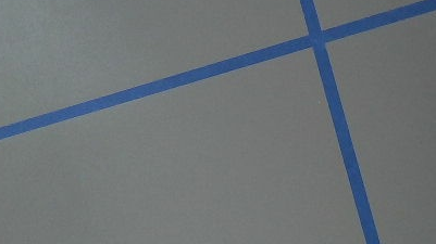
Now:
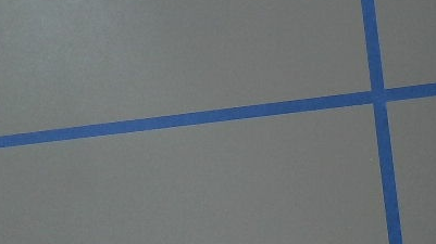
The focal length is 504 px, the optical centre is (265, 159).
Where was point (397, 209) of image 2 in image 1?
[352, 147]
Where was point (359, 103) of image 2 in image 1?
[299, 49]
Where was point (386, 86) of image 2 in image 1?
[322, 27]
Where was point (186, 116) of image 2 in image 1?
[133, 90]
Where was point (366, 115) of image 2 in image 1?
[308, 59]
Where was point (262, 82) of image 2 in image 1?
[201, 45]
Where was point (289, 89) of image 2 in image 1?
[229, 47]
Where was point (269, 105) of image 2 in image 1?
[211, 66]
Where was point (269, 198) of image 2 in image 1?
[226, 158]
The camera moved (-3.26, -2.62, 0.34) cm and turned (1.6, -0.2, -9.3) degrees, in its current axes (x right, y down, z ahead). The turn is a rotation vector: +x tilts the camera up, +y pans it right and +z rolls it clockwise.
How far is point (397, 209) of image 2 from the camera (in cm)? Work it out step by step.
Match in image 1: (352, 147)
Lens distortion: small
Without the rotation = (352, 147) rotated by (-1.6, 0.2, 9.3) degrees = (353, 175)
Parallax in x = 353 - 397 = -44 px
Pixels from centre = 353 - 265 = 88 px
Depth = (focal length * move right - pixels from centre * move ahead) / parallax = (504 * (-3.26) - 88 * 0.34) / (-44) = (-1643.04 - 29.92) / (-44) = -1672.96 / (-44) = 38.0 cm
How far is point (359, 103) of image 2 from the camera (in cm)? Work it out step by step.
Match in image 1: (299, 49)
Lens distortion: small
Without the rotation = (299, 49) rotated by (-1.6, 0.2, 9.3) degrees = (317, 71)
Parallax in x = 317 - 359 = -42 px
Pixels from centre = 317 - 265 = 52 px
Depth = (focal length * move right - pixels from centre * move ahead) / parallax = (504 * (-3.26) - 52 * 0.34) / (-42) = (-1643.04 - 17.68) / (-42) = -1660.72 / (-42) = 39.5 cm
